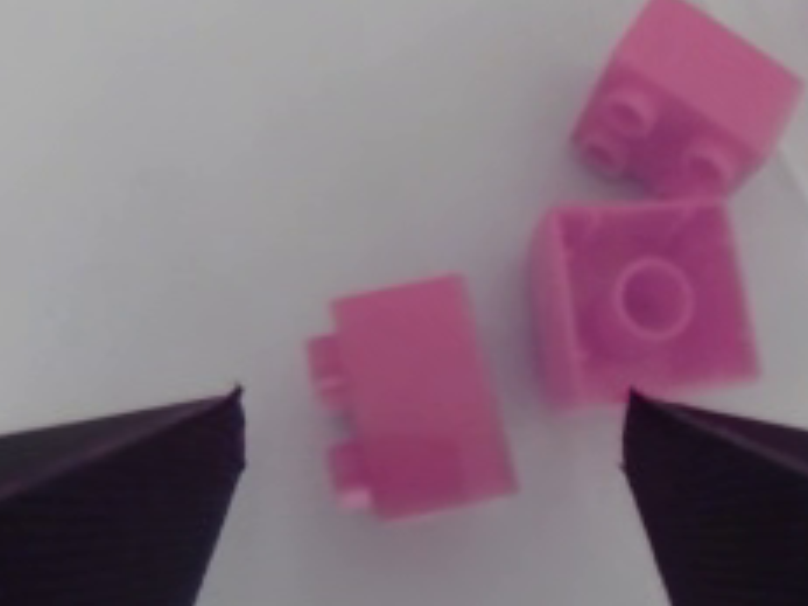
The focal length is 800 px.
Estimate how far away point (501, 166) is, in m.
0.15
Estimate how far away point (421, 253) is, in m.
0.14
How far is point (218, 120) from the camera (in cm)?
14.9
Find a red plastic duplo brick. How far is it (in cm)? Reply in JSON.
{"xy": [634, 264], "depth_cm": 12.4}
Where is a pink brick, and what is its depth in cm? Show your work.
Pixel: (424, 460)
Endpoints: (382, 293), (430, 508)
Apparent span = √((430 - 382)² + (508 - 293)²) = 220 px
Actual span ≈ 3.0 cm
Depth = focal length × actual span / apparent span = 800 × 3.0 / 220 = 10.9 cm
